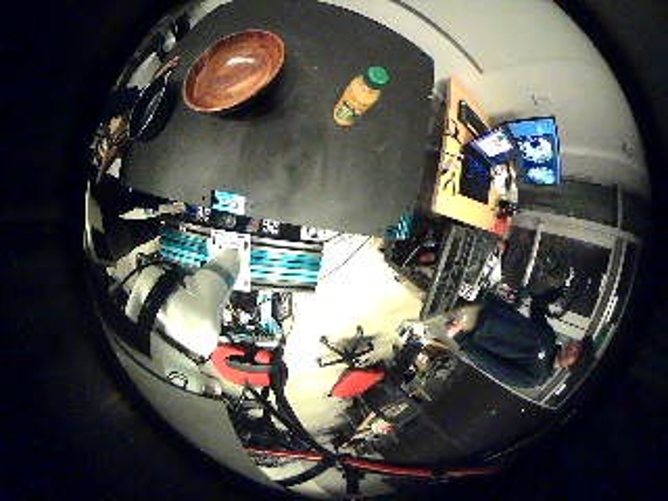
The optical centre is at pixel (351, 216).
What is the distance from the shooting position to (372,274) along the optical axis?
141.3 cm

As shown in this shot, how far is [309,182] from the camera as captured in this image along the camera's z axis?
39.2 cm

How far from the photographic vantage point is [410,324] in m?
1.676

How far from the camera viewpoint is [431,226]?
1.166 m

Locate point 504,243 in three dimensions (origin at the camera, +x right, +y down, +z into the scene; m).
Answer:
(1.120, 0.265, 0.991)

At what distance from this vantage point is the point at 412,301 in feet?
5.506

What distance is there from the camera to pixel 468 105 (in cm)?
67.5

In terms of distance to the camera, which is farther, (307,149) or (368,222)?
(368,222)

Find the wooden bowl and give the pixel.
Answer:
(234, 72)

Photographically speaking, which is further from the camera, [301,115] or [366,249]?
[366,249]

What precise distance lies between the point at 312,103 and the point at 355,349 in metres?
2.093

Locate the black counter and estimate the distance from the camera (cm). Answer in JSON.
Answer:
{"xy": [293, 155], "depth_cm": 36.8}

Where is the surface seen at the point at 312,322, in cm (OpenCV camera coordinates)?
(-48.5, 103.4, 122.0)

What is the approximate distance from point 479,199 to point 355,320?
1520 mm

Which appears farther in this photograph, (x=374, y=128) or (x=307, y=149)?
(x=374, y=128)

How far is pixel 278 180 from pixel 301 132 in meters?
0.139

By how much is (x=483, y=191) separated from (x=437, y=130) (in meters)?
0.607

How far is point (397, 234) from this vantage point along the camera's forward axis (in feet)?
1.764

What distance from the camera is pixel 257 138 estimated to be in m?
0.327
